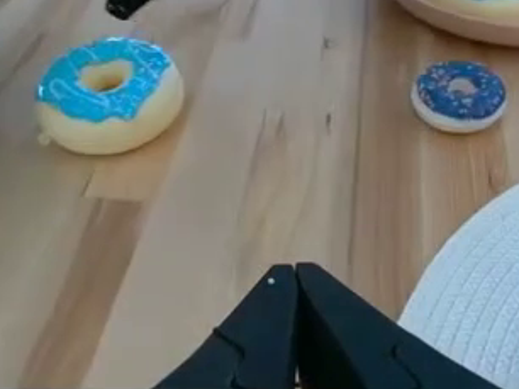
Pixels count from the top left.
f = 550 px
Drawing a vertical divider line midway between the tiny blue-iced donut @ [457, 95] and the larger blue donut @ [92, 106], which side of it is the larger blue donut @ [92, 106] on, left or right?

Left

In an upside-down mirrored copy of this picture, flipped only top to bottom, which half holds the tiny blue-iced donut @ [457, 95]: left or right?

Right

